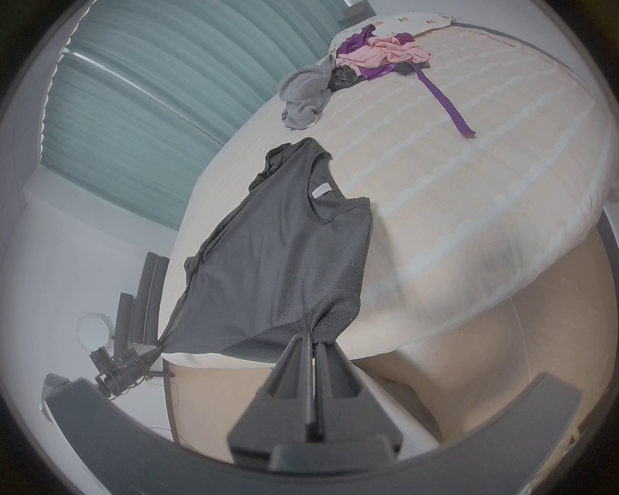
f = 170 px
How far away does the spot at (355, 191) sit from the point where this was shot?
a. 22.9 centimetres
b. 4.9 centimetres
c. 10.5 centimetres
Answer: a.
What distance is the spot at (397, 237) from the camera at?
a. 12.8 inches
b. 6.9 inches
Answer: b.
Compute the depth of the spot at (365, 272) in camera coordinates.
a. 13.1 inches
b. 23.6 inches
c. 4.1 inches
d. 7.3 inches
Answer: d.
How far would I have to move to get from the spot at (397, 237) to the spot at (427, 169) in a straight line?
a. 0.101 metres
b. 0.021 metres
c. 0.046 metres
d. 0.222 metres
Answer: a.
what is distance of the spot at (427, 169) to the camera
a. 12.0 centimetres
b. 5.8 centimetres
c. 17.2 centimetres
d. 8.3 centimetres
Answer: c.
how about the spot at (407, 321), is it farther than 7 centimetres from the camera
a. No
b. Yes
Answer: b.
